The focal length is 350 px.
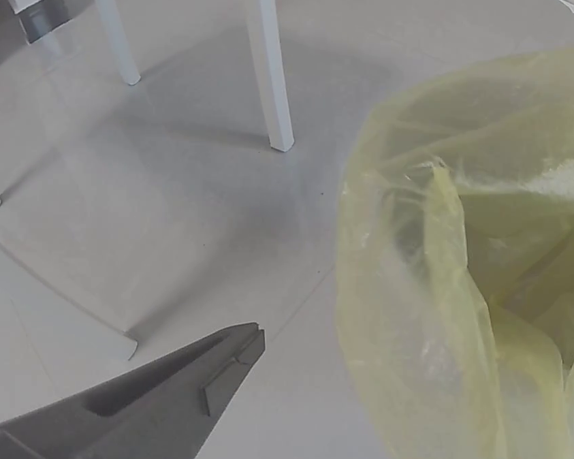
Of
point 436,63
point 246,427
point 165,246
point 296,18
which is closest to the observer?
point 246,427

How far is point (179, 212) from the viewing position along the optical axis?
496 mm

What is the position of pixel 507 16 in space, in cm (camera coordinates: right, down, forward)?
(55.4, -55.8, 68.6)

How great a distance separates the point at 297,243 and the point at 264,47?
0.237 m

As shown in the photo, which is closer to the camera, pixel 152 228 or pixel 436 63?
pixel 152 228

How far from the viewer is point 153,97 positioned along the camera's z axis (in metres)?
0.634

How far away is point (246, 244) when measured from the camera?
457 mm

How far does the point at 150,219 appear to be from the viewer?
497 millimetres

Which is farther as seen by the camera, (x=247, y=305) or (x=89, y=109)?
(x=89, y=109)

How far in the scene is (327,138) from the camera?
1.736 feet

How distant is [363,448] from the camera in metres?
0.321

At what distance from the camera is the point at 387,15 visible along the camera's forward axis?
72.0cm

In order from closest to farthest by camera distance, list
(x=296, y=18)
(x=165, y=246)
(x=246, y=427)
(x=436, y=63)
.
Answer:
(x=246, y=427), (x=165, y=246), (x=436, y=63), (x=296, y=18)

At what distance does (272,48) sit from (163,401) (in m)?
0.397

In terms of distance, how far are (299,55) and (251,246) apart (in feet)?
1.365

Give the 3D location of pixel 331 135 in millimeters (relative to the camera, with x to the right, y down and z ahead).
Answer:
(65, -142, 531)

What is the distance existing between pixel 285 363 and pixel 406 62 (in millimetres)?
566

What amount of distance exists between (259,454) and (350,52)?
665mm

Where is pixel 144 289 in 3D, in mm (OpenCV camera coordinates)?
(-175, 75, 447)

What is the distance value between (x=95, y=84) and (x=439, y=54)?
0.718 meters

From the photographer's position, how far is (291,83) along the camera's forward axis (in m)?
0.611

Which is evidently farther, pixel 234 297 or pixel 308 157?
pixel 308 157

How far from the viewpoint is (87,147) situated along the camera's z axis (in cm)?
58.9
